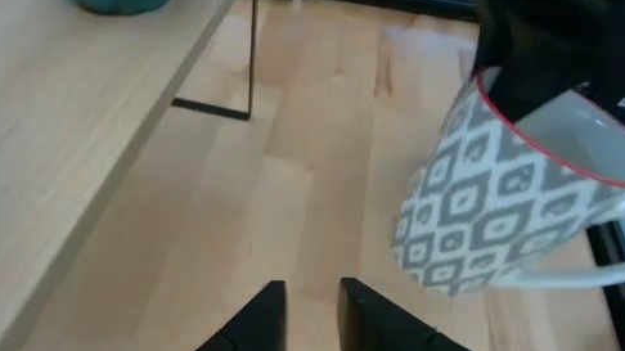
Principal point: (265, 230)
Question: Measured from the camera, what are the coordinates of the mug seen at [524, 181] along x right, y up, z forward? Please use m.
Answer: [0.107, 0.020, 0.172]

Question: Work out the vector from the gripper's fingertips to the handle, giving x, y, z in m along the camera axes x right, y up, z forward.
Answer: [0.149, -0.002, 0.081]

